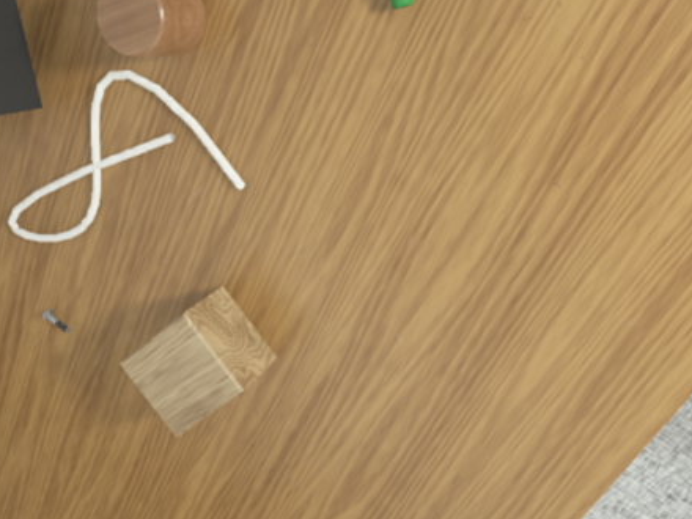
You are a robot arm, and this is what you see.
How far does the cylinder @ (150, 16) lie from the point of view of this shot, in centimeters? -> The camera is 29.4cm from the cylinder @ (150, 16).
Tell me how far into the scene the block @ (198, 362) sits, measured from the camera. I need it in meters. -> The camera is 0.337m from the block @ (198, 362).
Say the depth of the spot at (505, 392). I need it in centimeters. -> Depth: 33.5cm.
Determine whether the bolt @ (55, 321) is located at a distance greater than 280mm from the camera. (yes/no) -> Yes.
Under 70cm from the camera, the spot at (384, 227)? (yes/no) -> Yes.
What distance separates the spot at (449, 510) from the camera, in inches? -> I'd estimate 14.4in.
